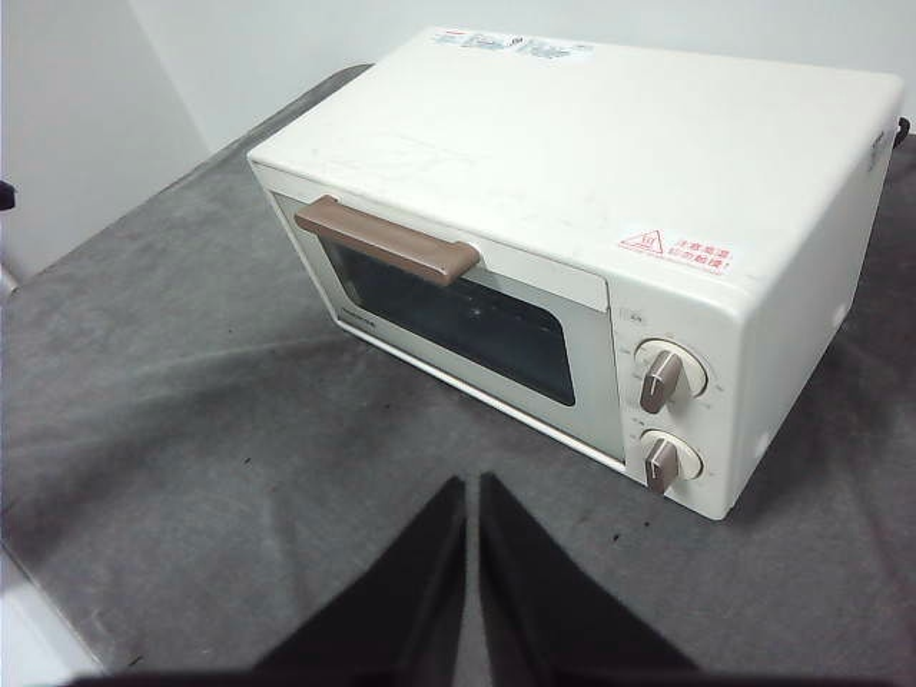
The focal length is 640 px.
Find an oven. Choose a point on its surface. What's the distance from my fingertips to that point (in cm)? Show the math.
Where the fingertips would meet: pixel (474, 496), depth ≈ 12.3 cm
Oven: pixel (601, 186), depth ≈ 34.4 cm
Forward = object depth - fingertip depth = 34.4 - 12.3 = 22.1 cm
Right of the fingertips ≈ 6.9 cm
Down from the fingertips ≈ -11.2 cm
Distance = √(forward² + right² + down²) = √(22.1² + 6.9² + (-11.2)²) = 25.7 cm
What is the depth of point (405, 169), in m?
0.407
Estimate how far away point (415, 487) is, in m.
0.484
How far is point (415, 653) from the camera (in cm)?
7.0
